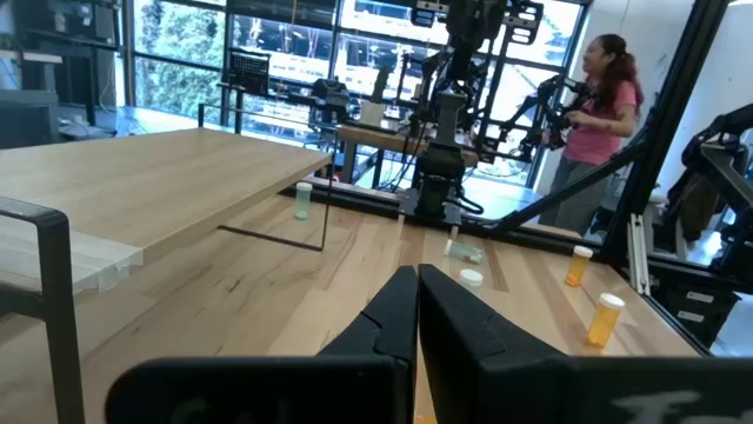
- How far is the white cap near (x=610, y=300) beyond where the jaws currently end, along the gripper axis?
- 288mm
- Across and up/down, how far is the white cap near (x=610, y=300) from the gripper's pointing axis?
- right 258mm and down 190mm
